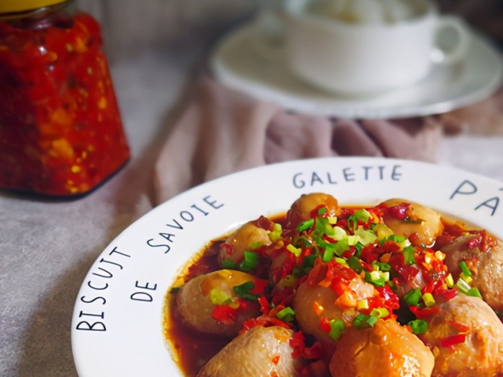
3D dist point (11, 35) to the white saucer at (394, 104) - 20cm
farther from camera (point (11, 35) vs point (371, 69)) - Point (371, 69)
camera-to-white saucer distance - 56cm
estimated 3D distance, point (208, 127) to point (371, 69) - 9cm
